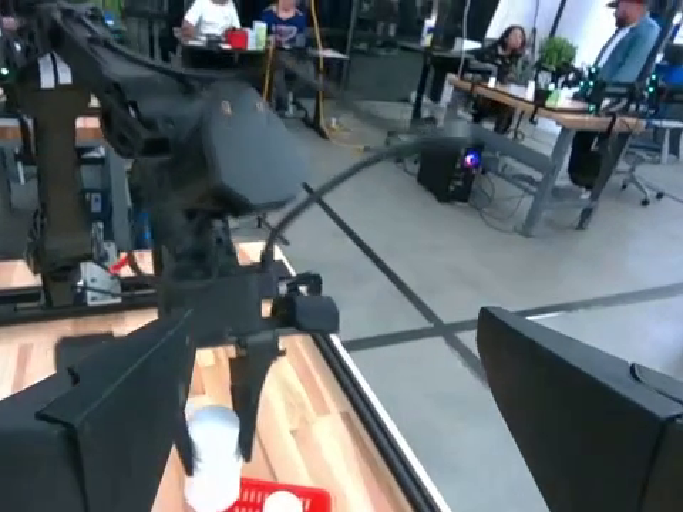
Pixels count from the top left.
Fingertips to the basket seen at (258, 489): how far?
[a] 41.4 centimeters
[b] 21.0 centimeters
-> [a] 41.4 centimeters
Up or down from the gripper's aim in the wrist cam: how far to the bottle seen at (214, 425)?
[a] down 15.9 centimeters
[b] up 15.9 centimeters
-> [a] down 15.9 centimeters
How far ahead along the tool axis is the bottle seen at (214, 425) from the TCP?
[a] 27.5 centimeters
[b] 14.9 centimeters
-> [b] 14.9 centimeters
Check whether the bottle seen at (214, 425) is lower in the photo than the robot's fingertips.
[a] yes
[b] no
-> [a] yes
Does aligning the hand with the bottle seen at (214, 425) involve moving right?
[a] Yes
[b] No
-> [b] No
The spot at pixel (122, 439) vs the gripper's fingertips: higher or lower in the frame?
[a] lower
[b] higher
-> [a] lower
